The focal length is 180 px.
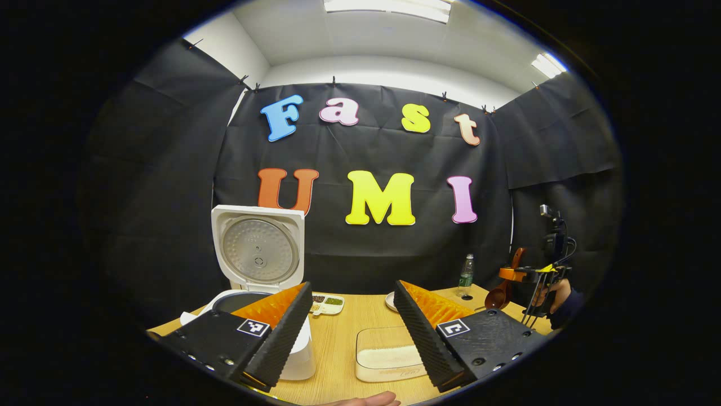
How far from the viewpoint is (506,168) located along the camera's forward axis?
33.21 inches

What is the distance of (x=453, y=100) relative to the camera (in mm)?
914

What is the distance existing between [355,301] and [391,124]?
1000 mm

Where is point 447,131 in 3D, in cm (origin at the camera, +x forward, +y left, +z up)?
(89.8, -52.5, 51.6)

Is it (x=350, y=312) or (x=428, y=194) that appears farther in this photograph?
(x=428, y=194)

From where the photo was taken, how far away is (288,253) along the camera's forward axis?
38.7cm

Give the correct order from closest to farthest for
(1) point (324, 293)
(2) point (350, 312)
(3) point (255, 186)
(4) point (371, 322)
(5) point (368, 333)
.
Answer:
(5) point (368, 333) → (4) point (371, 322) → (2) point (350, 312) → (1) point (324, 293) → (3) point (255, 186)

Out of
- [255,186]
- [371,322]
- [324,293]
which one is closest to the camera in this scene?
[371,322]

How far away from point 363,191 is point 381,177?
0.12 metres

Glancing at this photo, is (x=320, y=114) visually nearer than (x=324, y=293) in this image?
No

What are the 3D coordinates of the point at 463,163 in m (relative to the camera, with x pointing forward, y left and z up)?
(0.880, -0.594, 0.280)

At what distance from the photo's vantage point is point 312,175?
0.84 meters

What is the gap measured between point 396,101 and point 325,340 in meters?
1.30

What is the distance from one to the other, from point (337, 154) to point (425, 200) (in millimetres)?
516

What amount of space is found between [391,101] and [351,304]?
1.21 meters

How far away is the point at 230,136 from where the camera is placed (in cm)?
76.3

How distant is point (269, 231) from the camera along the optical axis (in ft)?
1.20

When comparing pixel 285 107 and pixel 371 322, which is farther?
pixel 285 107

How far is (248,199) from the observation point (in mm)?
778

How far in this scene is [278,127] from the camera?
2.744ft

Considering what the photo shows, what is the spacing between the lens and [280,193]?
81.4cm

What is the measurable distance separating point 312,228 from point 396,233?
0.40m

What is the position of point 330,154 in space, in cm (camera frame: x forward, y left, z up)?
(86.0, 14.9, 30.0)
